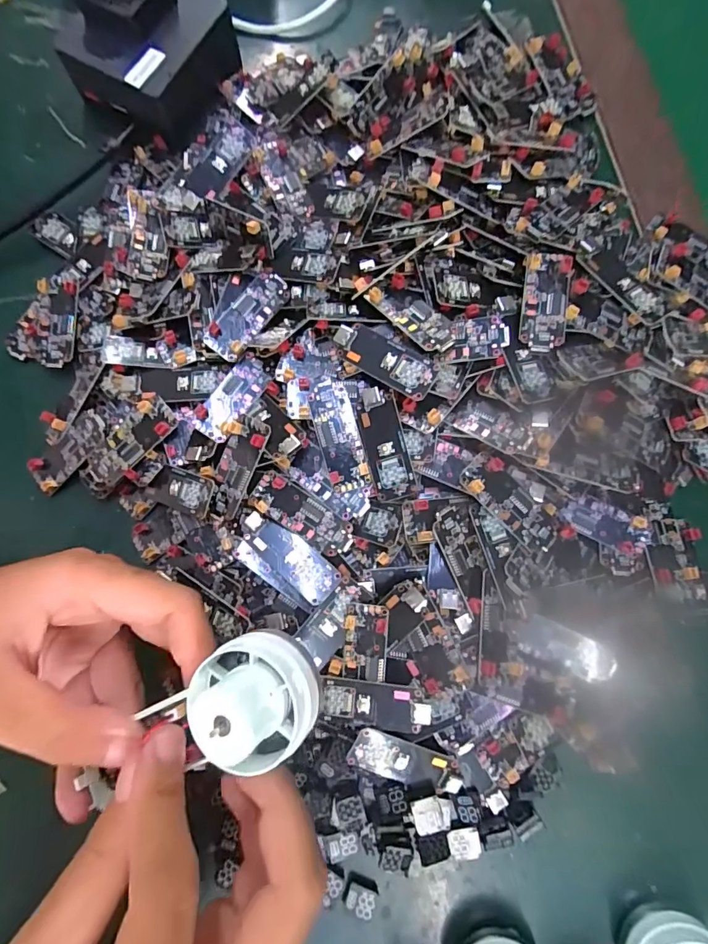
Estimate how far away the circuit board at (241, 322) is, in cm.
23.2
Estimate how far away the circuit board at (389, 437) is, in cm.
21.3
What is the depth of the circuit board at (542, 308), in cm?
21.3
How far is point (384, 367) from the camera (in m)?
0.209
